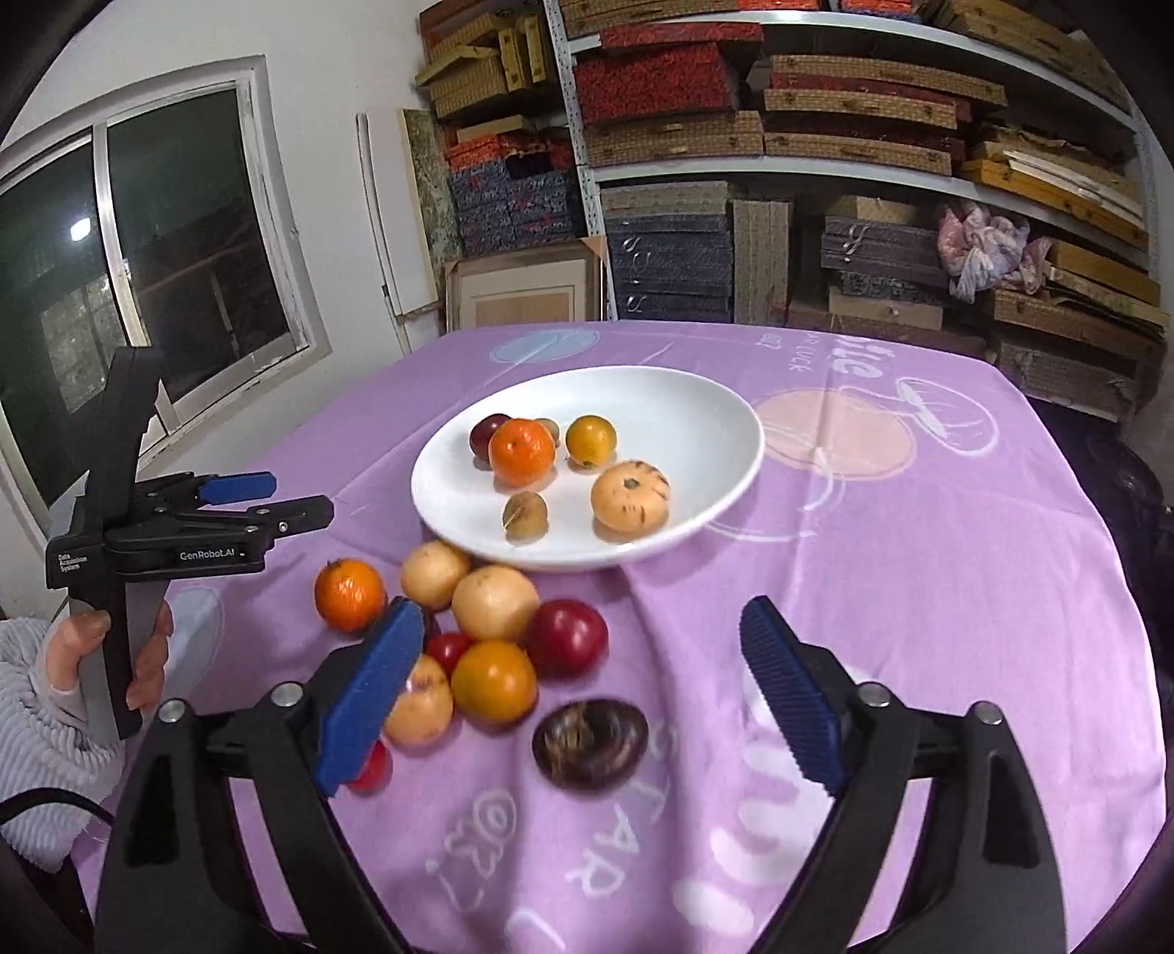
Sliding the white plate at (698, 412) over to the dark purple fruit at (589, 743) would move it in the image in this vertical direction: down.
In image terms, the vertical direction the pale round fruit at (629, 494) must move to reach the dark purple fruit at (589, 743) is down.
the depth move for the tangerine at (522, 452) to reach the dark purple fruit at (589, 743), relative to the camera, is closer
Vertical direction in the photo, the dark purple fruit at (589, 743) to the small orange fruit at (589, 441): up.
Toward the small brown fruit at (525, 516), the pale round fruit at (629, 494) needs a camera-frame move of 6.1 centimetres to the left, 1.4 centimetres down and 1.3 centimetres forward.
